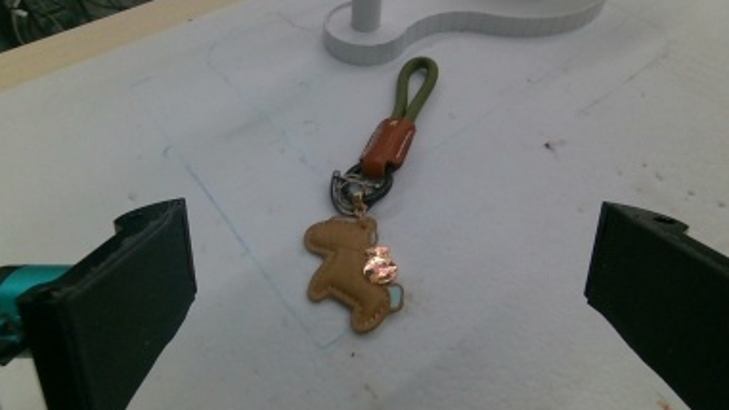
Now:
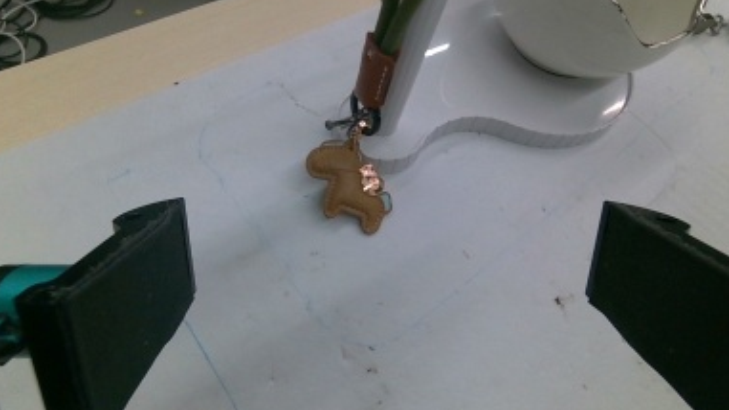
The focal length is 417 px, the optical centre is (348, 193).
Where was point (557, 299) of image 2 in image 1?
[547, 145]
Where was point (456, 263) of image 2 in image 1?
[443, 123]
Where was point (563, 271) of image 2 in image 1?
[552, 123]
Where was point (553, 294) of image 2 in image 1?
[543, 141]
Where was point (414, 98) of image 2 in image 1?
[396, 5]
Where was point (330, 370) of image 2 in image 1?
[323, 205]
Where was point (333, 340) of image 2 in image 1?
[327, 182]
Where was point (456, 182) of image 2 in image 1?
[441, 66]
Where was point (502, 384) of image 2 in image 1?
[493, 210]
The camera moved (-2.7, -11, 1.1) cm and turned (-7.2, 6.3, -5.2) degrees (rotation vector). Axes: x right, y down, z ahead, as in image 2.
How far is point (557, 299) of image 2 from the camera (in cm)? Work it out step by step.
In image 1: (547, 145)
Lens distortion: small
Without the rotation = (547, 145) rotated by (7.2, -6.3, 5.2) degrees = (502, 110)
Disparity in y = 110 - 299 = -189 px
Pixels from centre = 110 - 193 = -83 px
Depth = (focal length · move down - pixels from centre · move ahead) / disparity = (417 · (-11) - (-83) · 1.1) / (-189) = (-4587 - (-91.3)) / (-189) = -4495.7 / (-189) = 23.8 cm
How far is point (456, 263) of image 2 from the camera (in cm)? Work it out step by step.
In image 1: (443, 123)
Lens distortion: small
Without the rotation = (443, 123) rotated by (7.2, -6.3, 5.2) degrees = (406, 77)
Disparity in y = 77 - 263 = -186 px
Pixels from centre = 77 - 193 = -116 px
Depth = (focal length · move down - pixels from centre · move ahead) / disparity = (417 · (-11) - (-116) · 1.1) / (-186) = (-4587 - (-127.6)) / (-186) = -4459.4 / (-186) = 24.0 cm
